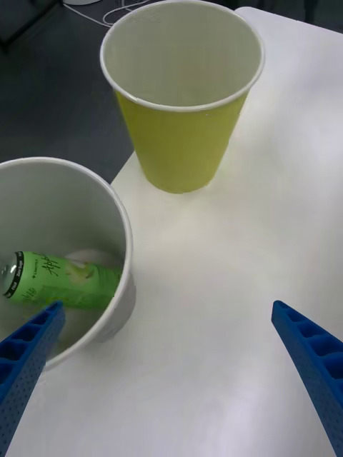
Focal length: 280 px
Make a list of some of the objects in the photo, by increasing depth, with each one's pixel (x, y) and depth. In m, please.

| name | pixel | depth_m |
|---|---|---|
| green soda can | [29, 277] | 0.318 |
| white bucket | [57, 207] | 0.364 |
| yellow bucket | [181, 73] | 0.480 |
| white cable | [123, 7] | 1.993 |

